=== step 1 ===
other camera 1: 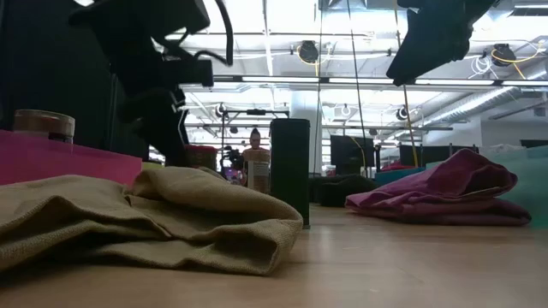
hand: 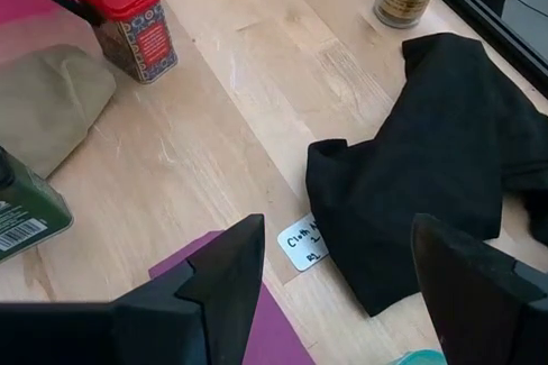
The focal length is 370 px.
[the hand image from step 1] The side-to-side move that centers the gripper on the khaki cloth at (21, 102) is 23 cm left.
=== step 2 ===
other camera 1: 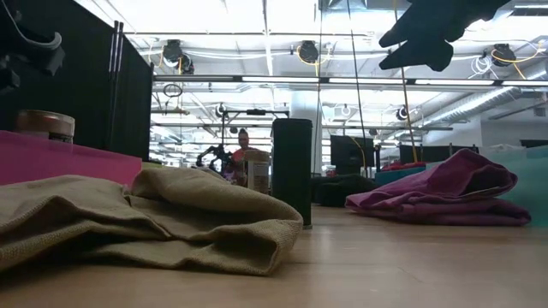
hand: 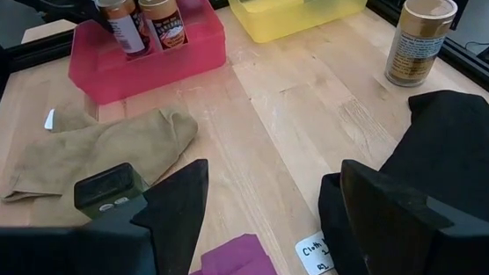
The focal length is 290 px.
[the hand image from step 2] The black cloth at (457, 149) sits 28 cm from the gripper's fingertips.
